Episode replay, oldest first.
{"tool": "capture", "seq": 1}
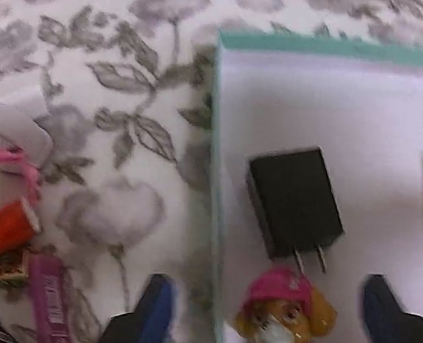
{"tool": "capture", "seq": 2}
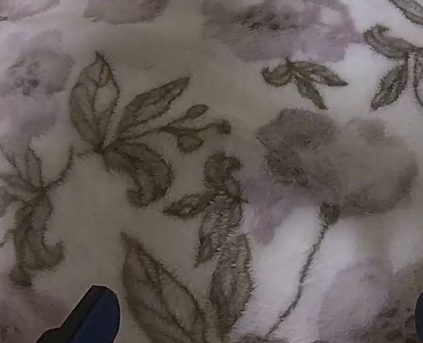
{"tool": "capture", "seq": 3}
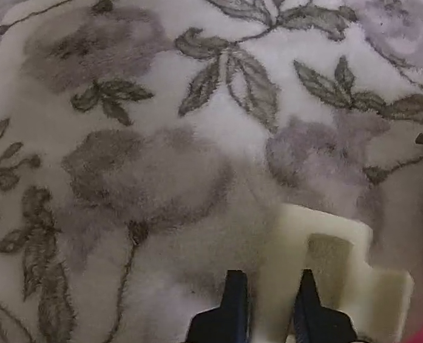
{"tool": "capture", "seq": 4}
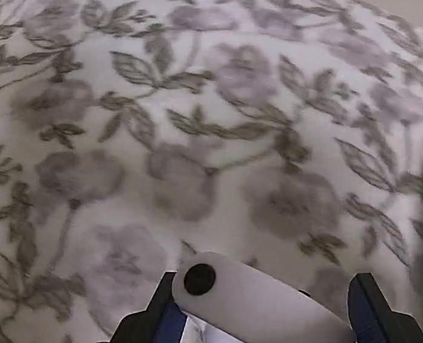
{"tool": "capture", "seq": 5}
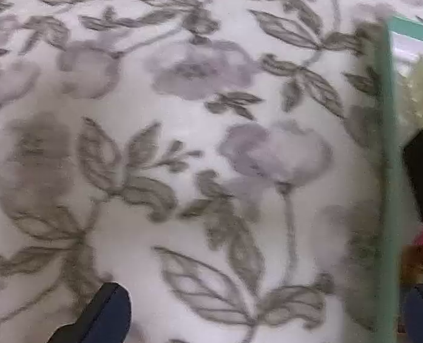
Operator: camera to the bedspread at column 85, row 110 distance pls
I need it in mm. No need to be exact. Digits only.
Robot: 236
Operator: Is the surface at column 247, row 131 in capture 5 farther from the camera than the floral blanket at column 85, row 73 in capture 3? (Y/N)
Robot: Y
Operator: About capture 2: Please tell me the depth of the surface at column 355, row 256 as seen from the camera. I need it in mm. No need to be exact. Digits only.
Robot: 134
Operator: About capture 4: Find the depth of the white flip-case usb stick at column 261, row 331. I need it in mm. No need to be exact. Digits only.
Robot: 83
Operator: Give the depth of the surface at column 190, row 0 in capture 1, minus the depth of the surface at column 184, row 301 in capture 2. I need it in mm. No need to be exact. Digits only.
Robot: 177
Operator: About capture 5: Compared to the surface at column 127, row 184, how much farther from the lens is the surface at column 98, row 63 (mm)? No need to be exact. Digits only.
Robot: 42
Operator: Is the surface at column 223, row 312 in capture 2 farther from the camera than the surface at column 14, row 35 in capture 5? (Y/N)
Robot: N
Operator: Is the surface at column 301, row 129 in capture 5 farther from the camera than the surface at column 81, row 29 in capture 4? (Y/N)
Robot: N
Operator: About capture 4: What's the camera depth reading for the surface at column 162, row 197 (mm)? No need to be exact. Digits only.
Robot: 255
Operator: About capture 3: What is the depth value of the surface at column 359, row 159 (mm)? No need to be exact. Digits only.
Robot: 151
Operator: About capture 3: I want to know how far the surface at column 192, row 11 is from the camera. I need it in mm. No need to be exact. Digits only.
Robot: 176
